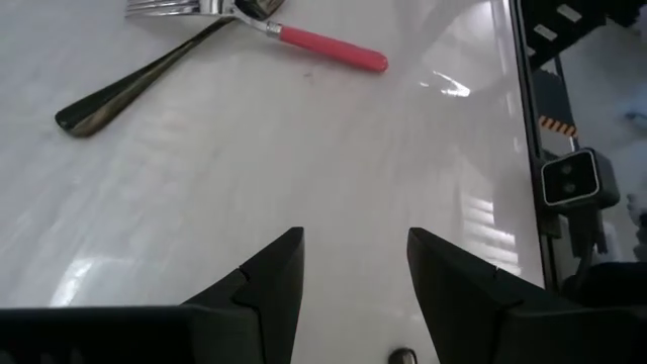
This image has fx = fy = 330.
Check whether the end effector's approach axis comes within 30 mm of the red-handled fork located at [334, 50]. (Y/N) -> N
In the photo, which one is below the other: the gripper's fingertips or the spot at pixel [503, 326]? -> The spot at pixel [503, 326]
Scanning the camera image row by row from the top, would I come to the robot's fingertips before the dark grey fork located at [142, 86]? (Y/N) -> N
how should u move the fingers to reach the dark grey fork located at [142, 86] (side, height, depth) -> Left: 124 mm, then up: 45 mm, then forward: 112 mm
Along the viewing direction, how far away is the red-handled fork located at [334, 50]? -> Around 260 mm
